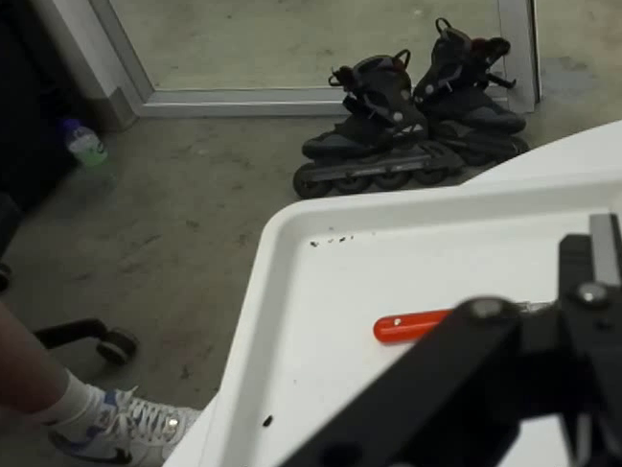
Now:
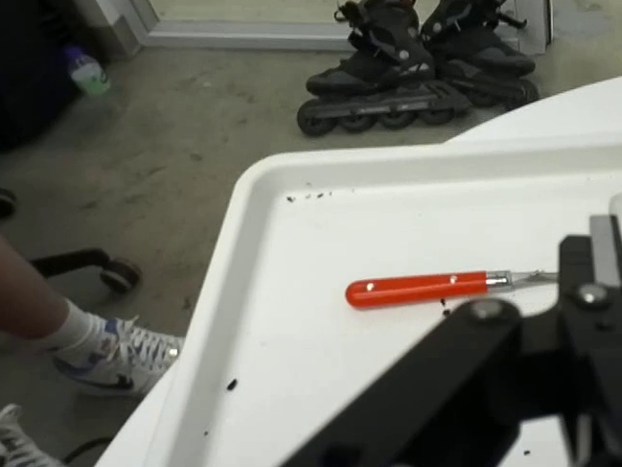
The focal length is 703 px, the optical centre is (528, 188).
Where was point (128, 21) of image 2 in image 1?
[125, 93]
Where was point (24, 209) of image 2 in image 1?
[18, 282]
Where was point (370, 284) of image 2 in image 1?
[397, 319]
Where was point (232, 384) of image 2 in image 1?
[268, 420]
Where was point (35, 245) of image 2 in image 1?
[31, 317]
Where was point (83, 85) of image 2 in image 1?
[80, 156]
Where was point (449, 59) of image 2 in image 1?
[441, 120]
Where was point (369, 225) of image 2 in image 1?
[390, 266]
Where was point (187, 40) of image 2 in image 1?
[182, 110]
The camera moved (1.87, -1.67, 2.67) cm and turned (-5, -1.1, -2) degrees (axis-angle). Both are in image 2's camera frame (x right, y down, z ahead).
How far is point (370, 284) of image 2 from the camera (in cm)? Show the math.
Match in image 1: (397, 319)
Lens distortion: small
Without the rotation = (397, 319) rotated by (5, 1.1, 2) degrees = (409, 252)
Disparity in x = 409 − 370 = 39 px
Pixels from centre = 409 − 528 = -119 px
Depth = (focal length × move right − pixels from centre × move ahead) ÷ disparity = (703 × 1.87 − (-119) × 2.67) ÷ 39 = (1314.61 − (-317.73)) ÷ 39 = 1632.34 ÷ 39 = 41.9 cm
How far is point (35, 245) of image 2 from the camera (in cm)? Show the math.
Match in image 1: (31, 317)
Lens distortion: small
Without the rotation = (31, 317) rotated by (5, 1.1, 2) degrees = (53, 236)
Disparity in x = 53 − 35 = 18 px
Pixels from centre = 53 − 528 = -475 px
Depth = (focal length × move right − pixels from centre × move ahead) ÷ disparity = (703 × 1.87 − (-475) × 2.67) ÷ 18 = (1314.61 − (-1268.25)) ÷ 18 = 2582.86 ÷ 18 = 143.5 cm
